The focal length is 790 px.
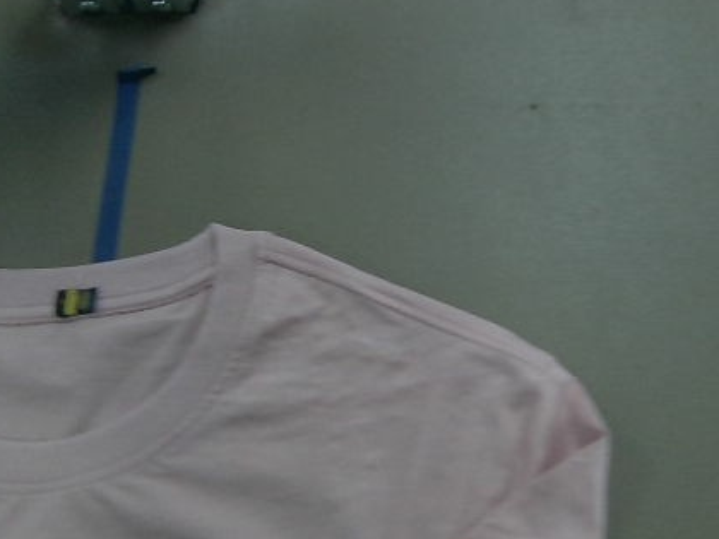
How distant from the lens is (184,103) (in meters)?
0.37

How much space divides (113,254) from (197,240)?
3.6 centimetres

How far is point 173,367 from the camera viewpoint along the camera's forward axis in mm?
331

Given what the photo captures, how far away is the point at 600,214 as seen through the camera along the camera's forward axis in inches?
13.45

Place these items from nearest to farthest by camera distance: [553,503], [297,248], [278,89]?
[553,503] → [297,248] → [278,89]

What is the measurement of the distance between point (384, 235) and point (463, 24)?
11.5cm

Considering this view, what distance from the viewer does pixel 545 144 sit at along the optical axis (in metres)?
0.35

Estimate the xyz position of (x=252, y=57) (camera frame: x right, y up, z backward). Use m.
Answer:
(-0.050, 0.100, -0.380)

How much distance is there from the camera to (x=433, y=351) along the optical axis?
1.063 feet

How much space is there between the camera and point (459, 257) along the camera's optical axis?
339mm

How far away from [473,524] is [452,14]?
0.23 m

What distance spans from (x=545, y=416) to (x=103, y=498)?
0.18 metres

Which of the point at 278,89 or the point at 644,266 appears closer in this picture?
the point at 644,266

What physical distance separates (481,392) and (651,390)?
0.07 m

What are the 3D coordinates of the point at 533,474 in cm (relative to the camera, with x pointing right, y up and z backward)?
(6.8, -8.1, -30.5)

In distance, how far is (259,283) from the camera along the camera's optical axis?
34.1 centimetres

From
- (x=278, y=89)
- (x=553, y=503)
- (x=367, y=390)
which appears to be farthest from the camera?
(x=278, y=89)

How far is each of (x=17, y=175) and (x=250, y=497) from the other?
17.9 centimetres

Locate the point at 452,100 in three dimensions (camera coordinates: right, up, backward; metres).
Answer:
(0.043, 0.079, -0.365)

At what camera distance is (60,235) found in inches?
13.96

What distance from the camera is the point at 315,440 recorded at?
31.7 cm

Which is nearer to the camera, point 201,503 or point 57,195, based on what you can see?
point 201,503
